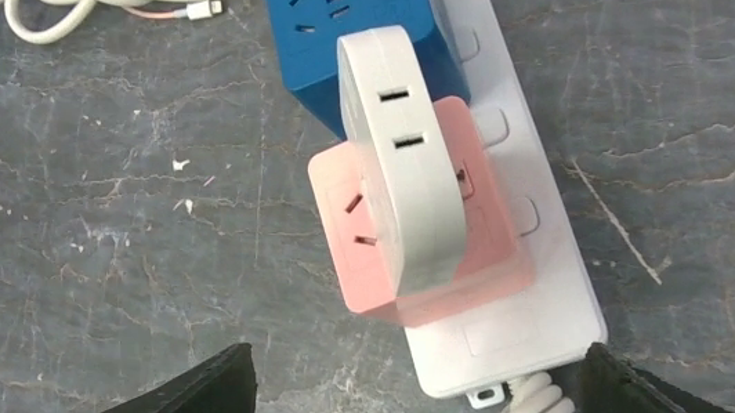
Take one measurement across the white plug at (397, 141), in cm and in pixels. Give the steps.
Real size ≈ 6.8 cm
Opposite edges: (366, 31), (438, 286)
Apparent size = √((438 - 366)² + (286 - 31)²) = 265 px
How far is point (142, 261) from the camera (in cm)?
32.5
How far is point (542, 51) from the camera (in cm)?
28.6
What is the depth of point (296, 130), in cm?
31.3
